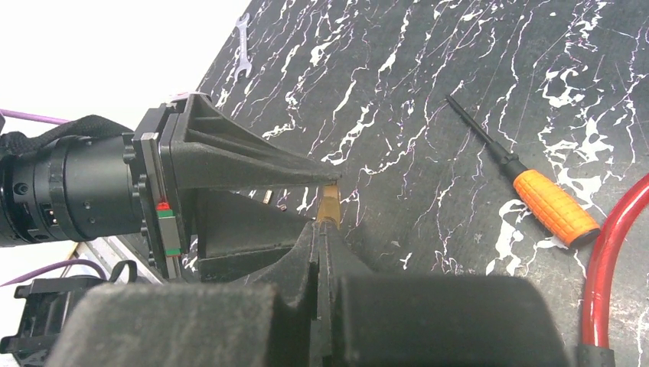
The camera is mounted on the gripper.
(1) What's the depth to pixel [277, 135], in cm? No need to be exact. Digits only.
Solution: 45
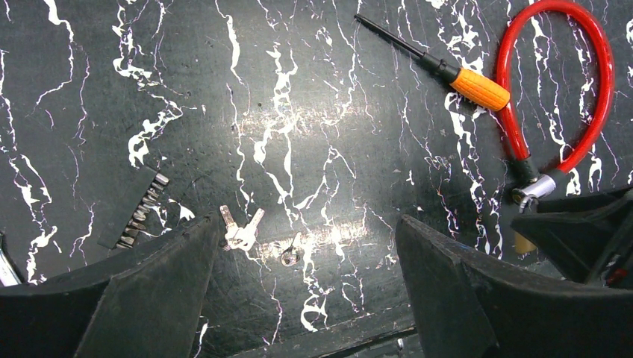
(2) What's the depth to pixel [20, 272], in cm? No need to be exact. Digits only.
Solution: 26
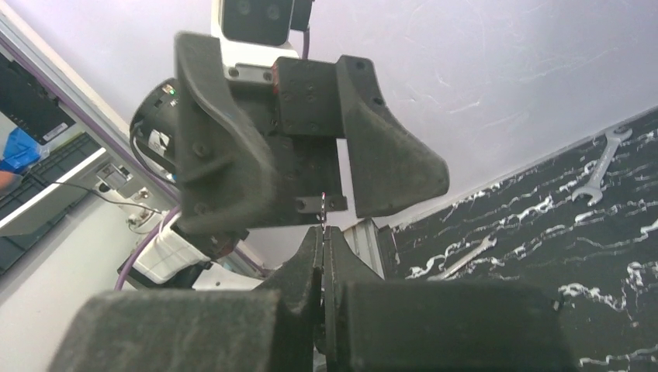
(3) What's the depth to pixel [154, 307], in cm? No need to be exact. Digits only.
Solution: 3
